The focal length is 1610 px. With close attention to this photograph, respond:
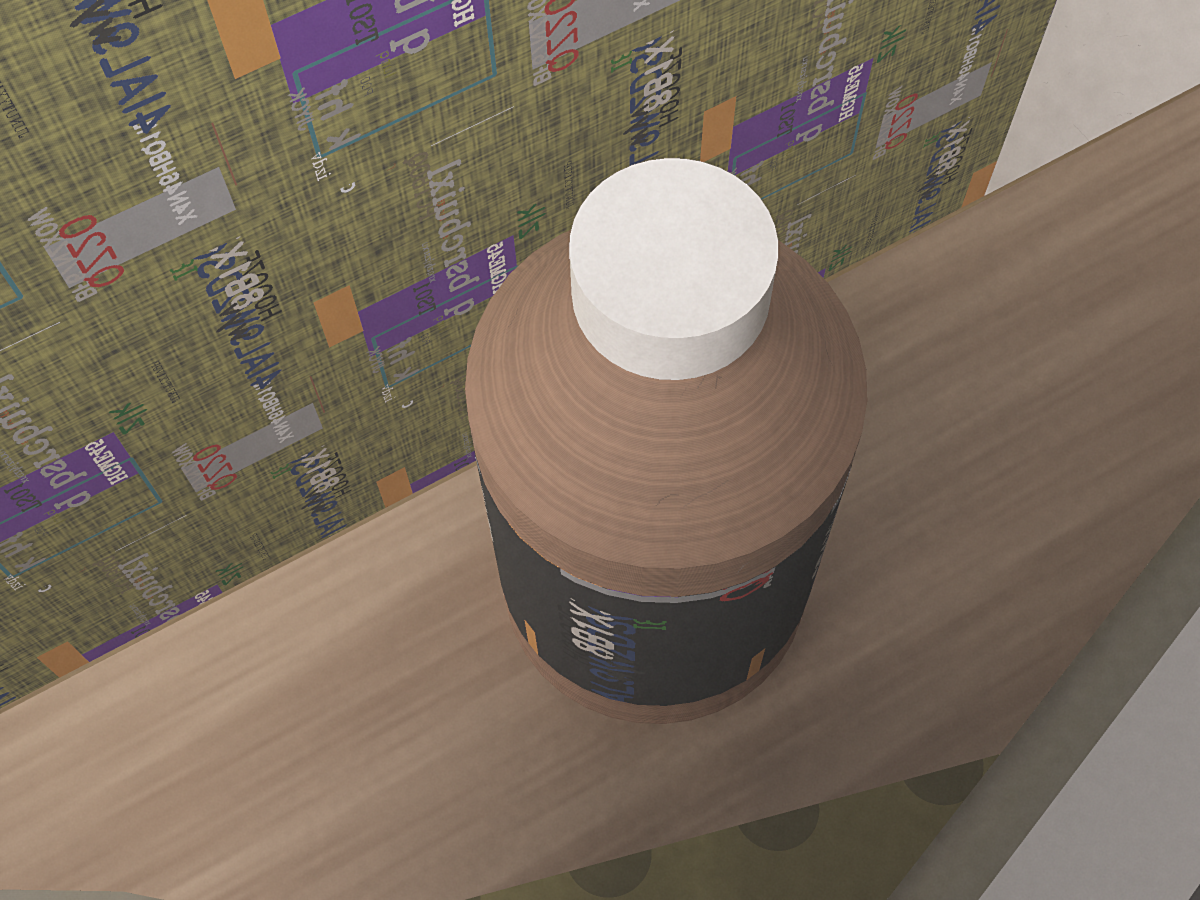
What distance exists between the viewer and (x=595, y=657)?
309 mm

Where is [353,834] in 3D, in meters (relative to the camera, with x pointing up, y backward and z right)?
(-0.080, -0.336, -0.051)

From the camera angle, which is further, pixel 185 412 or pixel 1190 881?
pixel 185 412

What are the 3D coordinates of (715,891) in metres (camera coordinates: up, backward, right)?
(-0.090, -0.330, 0.024)

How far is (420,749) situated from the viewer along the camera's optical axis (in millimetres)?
344

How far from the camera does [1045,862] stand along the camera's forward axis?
116mm

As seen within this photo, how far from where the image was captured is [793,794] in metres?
0.339

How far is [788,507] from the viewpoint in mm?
257

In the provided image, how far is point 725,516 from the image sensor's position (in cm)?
25.3

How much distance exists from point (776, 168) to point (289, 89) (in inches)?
10.50

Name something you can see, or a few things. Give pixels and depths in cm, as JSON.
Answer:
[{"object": "bottle", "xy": [663, 442], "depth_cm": 24.6}]

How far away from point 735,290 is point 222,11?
266mm

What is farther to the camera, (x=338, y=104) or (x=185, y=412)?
(x=185, y=412)

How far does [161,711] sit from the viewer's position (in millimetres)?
348

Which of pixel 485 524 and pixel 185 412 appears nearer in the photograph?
pixel 485 524

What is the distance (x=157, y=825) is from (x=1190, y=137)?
29.5 centimetres

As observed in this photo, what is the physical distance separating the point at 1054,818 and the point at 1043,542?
9.95 inches

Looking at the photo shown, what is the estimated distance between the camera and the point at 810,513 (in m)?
0.260
